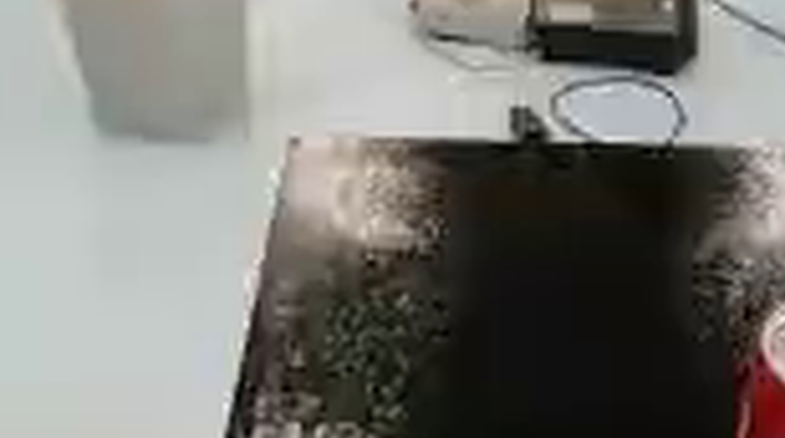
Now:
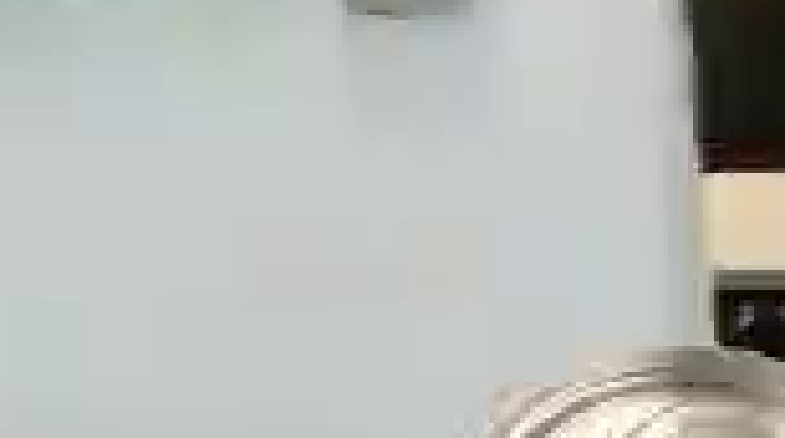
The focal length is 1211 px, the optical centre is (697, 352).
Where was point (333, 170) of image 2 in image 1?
[57, 312]
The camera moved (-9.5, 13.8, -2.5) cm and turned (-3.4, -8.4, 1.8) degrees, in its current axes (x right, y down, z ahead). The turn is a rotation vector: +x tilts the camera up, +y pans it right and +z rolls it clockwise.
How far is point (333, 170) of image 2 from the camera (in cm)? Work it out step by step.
Same point in image 1: (57, 312)
Lens distortion: small
Corrected for the turn = (57, 312) rotated by (3.4, 8.4, -1.8) degrees = (266, 261)
Disparity in y = 261 - 170 = 91 px
Pixels from centre = 261 - 352 = -91 px
Depth = (focal length * move down - pixels from centre * move ahead) / disparity = (1211 * 13.8 - (-91) * (-2.5)) / 91 = (16711.8 - 227.5) / 91 = 16484.3 / 91 = 181.1 cm
